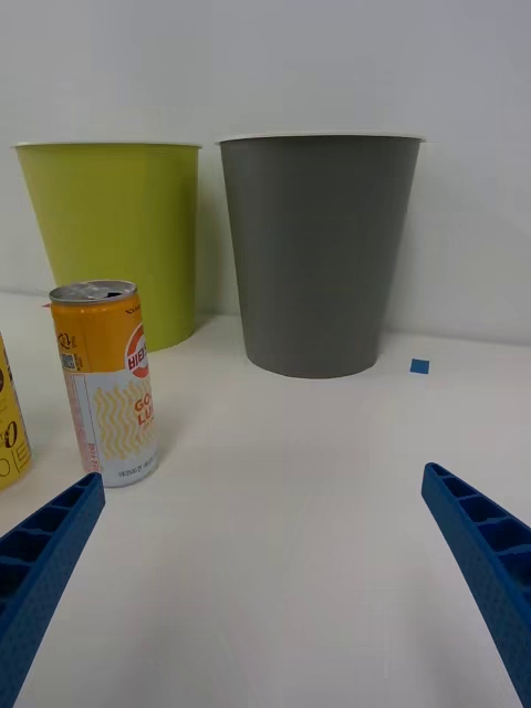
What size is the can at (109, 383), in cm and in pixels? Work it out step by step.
Real size ≈ 13.9 cm
Edge pixels: (91, 281), (127, 484)
Size in the image = sqrt((127 - 91)^2 + (484 - 281)^2) = 206 px
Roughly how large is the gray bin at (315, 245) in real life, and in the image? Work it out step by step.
Real size ≈ 22.7 cm
Edge pixels: (320, 135), (320, 376)
Size in the image = 376 - 135 = 241 px
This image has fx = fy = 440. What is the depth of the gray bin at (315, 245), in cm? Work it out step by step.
Depth = focal length * real size / size in the image = 440 * 22.7 / 241 = 41.4 cm
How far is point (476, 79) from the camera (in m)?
0.457
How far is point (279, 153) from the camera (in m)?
0.362
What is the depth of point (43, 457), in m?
0.333
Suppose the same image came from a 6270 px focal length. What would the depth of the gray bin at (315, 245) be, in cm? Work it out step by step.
Depth = focal length * real size / size in the image = 6270 * 22.7 / 241 = 590.6 cm
